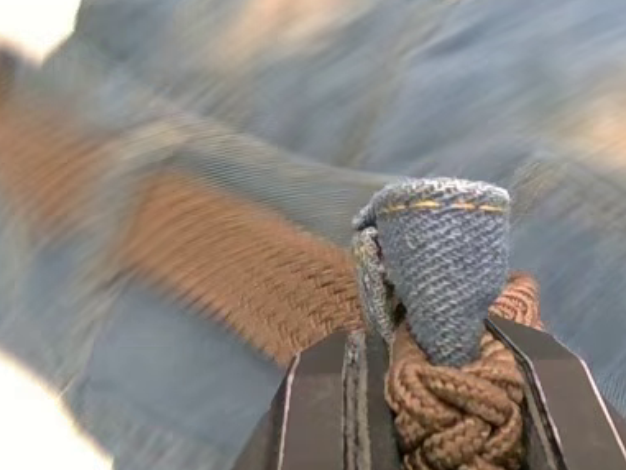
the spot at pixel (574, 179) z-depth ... 7.8in
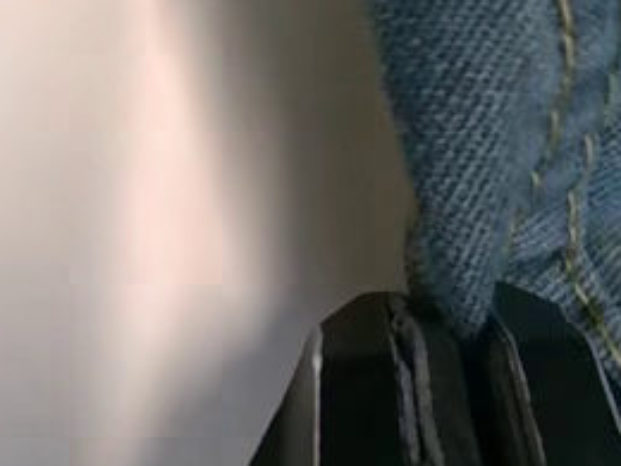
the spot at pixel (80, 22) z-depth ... 3.8in
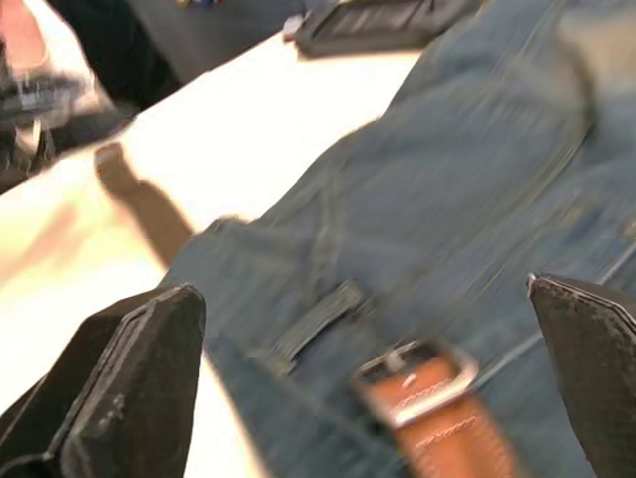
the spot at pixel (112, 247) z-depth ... 15.4in
